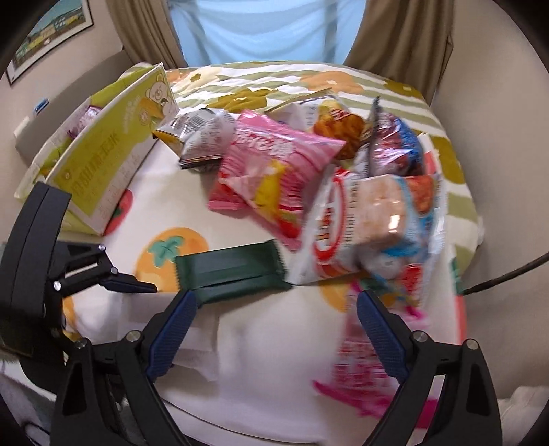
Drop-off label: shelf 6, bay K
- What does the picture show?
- A black robot gripper is over a patterned tablecloth scattered with crumpled, colourful wrappers and a dark green packet.
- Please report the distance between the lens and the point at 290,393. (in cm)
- 12.9 cm
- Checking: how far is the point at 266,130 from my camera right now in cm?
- 17.5 cm
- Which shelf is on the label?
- The label says shelf 6.
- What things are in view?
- There are crumpled shiny wrappers, a dark green packet, a yellow-green box, a patterned tablecloth, curtains and black gripper parts.
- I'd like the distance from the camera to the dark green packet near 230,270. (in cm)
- 16.5 cm
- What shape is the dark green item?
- It is a flat rectangle.
